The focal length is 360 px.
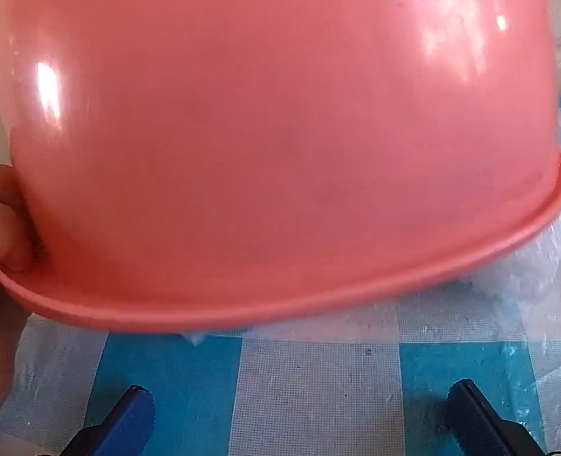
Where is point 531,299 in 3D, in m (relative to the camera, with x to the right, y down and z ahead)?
(0.111, 0.027, 0.128)

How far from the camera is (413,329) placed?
0.124 m

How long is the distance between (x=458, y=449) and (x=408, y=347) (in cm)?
4.2

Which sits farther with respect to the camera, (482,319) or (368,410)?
(482,319)

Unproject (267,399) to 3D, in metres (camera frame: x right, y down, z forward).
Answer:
(-0.005, 0.056, 0.109)

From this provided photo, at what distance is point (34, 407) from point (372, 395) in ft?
0.435

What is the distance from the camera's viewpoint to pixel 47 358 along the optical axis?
4.81 inches

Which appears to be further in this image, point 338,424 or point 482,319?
point 482,319

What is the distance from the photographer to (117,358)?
0.400 ft

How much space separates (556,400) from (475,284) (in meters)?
0.060

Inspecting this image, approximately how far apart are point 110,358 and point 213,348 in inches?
1.69

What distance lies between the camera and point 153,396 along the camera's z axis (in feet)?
0.364

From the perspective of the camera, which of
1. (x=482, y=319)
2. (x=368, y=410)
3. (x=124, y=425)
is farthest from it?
(x=482, y=319)

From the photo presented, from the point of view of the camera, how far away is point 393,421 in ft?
0.328

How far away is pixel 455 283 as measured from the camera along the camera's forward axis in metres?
0.138

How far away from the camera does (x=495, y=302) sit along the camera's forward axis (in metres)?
0.130

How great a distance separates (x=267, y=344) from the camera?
124 millimetres

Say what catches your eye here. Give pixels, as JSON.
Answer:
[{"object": "pink bowl", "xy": [271, 98]}]
